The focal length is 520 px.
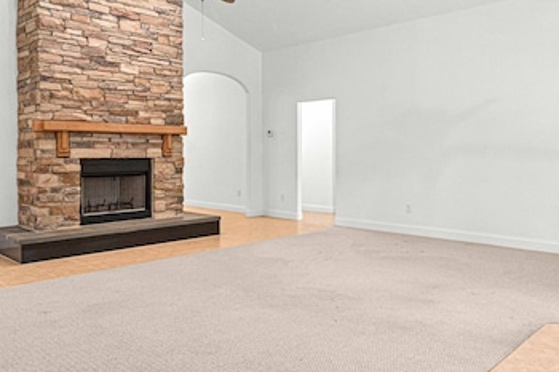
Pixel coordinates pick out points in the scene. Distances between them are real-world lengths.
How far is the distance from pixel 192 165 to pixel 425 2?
5.96 meters

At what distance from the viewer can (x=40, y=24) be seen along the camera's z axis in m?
5.87

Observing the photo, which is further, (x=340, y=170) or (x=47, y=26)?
(x=340, y=170)

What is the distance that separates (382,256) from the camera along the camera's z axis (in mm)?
5823

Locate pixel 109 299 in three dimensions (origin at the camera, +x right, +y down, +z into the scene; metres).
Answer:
(-1.32, 0.87, 4.14)

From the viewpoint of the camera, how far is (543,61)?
19.3 ft

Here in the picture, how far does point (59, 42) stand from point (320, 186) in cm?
549

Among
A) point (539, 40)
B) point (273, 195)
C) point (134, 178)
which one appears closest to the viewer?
point (539, 40)

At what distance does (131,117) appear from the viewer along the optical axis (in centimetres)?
678

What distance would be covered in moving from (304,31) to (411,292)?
498 cm

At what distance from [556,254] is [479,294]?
2.16 meters

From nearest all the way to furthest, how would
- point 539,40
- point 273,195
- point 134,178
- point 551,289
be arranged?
point 551,289 < point 539,40 < point 134,178 < point 273,195

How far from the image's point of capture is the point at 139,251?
20.3ft

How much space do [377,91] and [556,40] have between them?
2451 millimetres

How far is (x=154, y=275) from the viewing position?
16.2 ft

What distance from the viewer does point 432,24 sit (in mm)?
6849

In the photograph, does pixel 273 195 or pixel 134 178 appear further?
pixel 273 195

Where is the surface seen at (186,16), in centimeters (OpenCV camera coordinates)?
(-149, -270, 817)

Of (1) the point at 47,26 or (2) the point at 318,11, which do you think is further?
(2) the point at 318,11

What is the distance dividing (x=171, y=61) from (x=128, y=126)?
123 cm

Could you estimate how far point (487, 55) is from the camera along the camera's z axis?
6330mm

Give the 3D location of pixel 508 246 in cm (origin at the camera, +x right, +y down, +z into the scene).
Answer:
(276, 72, 628)

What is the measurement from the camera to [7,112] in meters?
6.27
